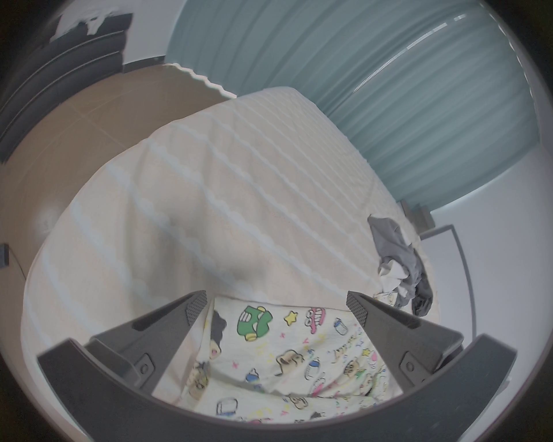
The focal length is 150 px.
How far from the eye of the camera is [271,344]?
170 mm

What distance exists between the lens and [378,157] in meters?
1.137

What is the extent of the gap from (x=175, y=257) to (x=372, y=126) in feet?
4.741

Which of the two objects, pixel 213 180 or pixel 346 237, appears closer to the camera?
pixel 213 180

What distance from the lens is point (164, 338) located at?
4.6 cm

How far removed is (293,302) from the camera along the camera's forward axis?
21.7cm

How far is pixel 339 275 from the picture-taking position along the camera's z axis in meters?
0.302

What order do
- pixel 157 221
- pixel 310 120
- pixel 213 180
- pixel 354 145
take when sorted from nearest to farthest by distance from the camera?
pixel 157 221
pixel 213 180
pixel 310 120
pixel 354 145

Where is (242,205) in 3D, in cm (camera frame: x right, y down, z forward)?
(-5.5, -2.6, 24.0)

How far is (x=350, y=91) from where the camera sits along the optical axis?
81.1cm

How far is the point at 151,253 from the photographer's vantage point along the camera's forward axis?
142mm

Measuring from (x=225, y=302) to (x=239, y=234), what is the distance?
9.6cm

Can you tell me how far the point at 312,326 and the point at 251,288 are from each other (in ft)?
0.415

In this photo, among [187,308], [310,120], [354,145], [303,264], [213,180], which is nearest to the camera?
[187,308]

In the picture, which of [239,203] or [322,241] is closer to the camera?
[239,203]

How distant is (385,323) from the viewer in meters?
0.051

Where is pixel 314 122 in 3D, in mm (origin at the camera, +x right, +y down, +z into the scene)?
(191, -488, 645)

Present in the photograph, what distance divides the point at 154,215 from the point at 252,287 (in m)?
0.160

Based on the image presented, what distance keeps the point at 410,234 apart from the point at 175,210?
1471 millimetres

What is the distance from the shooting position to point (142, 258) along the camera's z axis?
13.4 cm

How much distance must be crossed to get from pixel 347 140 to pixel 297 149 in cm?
68.1

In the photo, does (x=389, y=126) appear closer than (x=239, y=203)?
No

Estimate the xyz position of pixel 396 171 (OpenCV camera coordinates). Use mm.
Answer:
(1158, -478, 1165)
